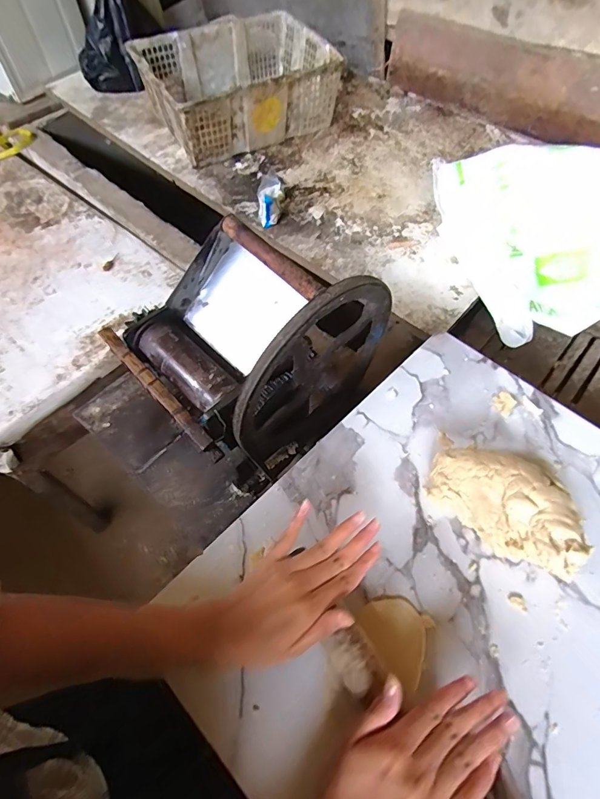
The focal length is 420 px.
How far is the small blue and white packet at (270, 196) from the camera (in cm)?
97.6
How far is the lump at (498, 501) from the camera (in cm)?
40.3
